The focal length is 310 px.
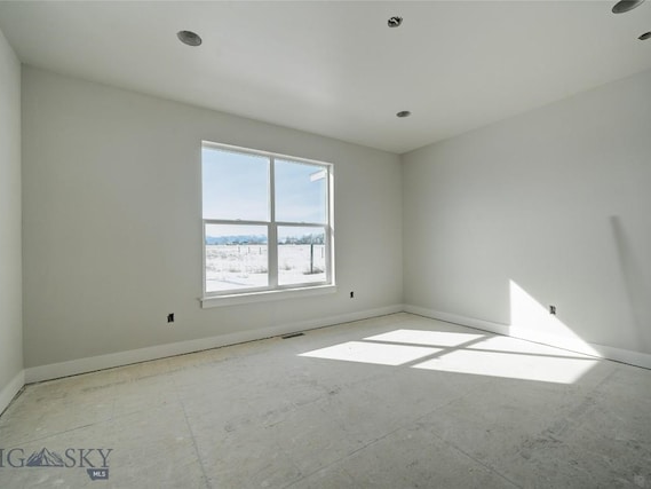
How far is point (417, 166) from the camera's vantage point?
5.14 meters

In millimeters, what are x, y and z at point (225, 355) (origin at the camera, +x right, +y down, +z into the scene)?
(-1073, 1209, 3380)

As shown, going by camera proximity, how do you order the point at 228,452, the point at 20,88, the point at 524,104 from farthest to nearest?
1. the point at 524,104
2. the point at 20,88
3. the point at 228,452

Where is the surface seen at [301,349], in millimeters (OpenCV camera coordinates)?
(-265, 1206, 3511)

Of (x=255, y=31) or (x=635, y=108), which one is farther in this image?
(x=635, y=108)

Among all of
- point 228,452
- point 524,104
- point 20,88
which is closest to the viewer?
point 228,452

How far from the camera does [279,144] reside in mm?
4137

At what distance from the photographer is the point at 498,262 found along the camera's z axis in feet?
13.1

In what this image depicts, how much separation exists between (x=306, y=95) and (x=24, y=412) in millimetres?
3582

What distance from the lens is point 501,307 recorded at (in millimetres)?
3920

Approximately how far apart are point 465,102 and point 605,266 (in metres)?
2.29

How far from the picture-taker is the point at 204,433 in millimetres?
1997

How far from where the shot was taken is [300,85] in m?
3.12

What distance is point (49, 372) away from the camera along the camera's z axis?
286cm

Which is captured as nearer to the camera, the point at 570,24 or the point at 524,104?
the point at 570,24

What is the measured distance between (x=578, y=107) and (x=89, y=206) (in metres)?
5.14

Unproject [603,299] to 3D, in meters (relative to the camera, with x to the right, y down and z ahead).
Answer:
(2.89, 0.57, 3.02)

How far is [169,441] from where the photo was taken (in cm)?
193

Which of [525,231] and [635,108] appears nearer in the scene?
[635,108]

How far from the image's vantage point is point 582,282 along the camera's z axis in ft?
10.4

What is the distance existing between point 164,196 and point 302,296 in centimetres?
211

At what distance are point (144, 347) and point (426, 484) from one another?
296cm

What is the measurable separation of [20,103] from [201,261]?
2037 mm
